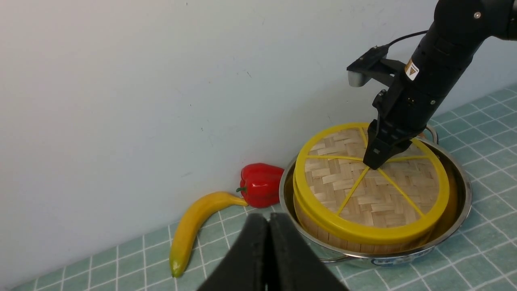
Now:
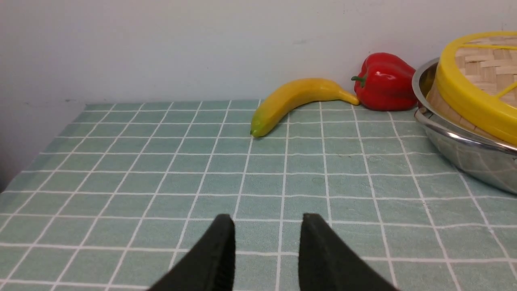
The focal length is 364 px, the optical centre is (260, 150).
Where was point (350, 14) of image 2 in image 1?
[217, 143]
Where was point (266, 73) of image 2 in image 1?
[166, 203]
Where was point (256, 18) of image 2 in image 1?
[142, 171]
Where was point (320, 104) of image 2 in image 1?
[219, 214]
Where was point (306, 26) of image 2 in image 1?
[186, 162]
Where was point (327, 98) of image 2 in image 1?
[223, 207]
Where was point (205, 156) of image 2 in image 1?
out of view
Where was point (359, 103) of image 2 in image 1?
[248, 204]
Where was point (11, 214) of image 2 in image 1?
out of view
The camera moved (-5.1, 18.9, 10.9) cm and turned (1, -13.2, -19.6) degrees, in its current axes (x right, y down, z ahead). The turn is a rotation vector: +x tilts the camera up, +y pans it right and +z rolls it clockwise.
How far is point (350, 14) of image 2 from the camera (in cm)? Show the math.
Same point in image 1: (217, 143)
Lens distortion: small
Without the rotation = (217, 143) rotated by (-1, 13.2, 19.6) degrees = (303, 150)
Parallax in y = 150 − 14 = 136 px
Pixels from centre = 150 − 150 = 0 px
Depth = (focal length × move down − pixels from centre × move ahead) ÷ parallax = (364 × 18.9 − 0 × 10.9) ÷ 136 = (6879.6 − 0) ÷ 136 = 6879.6 ÷ 136 = 50.6 cm
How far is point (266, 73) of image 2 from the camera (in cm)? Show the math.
Same point in image 1: (166, 203)
Lens distortion: small
Without the rotation = (166, 203) rotated by (-1, 13.2, 19.6) degrees = (237, 188)
Parallax in y = 188 − 73 = 115 px
Pixels from centre = 188 − 150 = 38 px
Depth = (focal length × move down − pixels from centre × move ahead) ÷ parallax = (364 × 18.9 − 38 × 10.9) ÷ 115 = (6879.6 − 414.2) ÷ 115 = 6465.4 ÷ 115 = 56.2 cm
